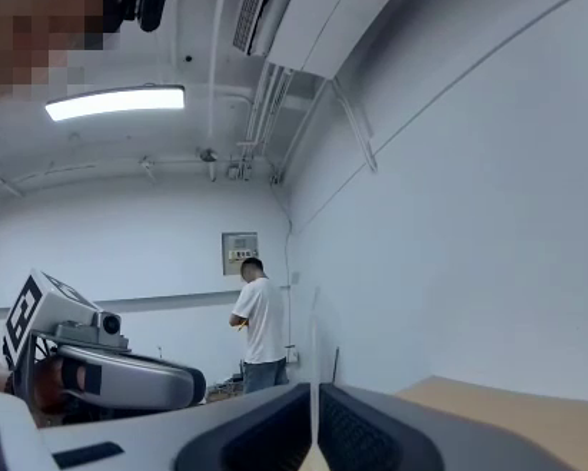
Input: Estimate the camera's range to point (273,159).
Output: about 2.6 meters
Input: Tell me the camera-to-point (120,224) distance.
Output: about 2.3 meters
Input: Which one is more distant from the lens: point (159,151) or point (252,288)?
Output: point (159,151)
